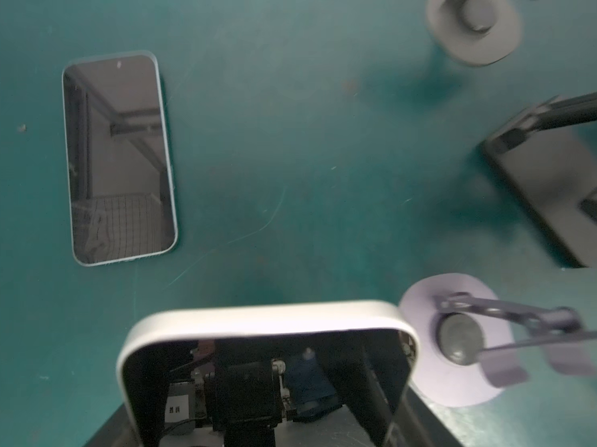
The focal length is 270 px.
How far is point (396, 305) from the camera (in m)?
0.194
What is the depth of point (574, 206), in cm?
20.5
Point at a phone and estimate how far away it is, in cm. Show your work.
Pixel: (119, 162)
Opposite edges: (106, 57), (127, 259)
Span in pixels = sqrt((127 - 106)^2 + (259 - 57)^2) = 203 px
Actual span: about 15.0 cm
Distance from the camera = focal length * actual span / span in pixels = 270 * 15.0 / 203 = 20.0 cm
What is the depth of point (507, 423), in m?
0.183
